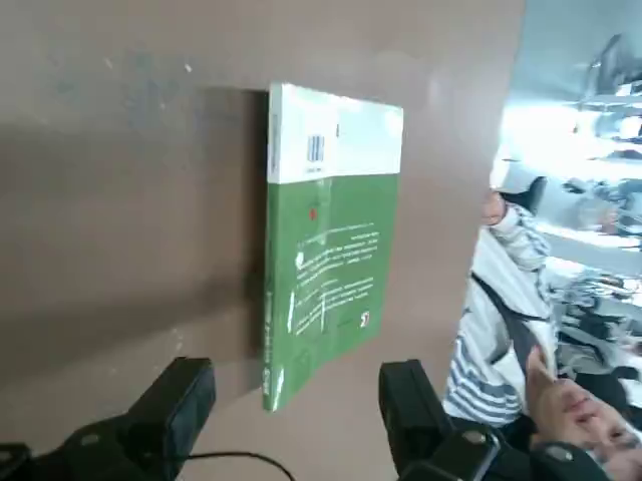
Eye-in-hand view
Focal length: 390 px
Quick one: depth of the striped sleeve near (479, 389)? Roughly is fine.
About 79 cm
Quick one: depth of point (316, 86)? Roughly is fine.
About 30 cm
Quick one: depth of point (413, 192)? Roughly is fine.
About 44 cm
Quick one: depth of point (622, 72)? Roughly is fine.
About 420 cm
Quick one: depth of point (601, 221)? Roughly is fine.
About 442 cm
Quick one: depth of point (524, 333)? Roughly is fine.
About 89 cm
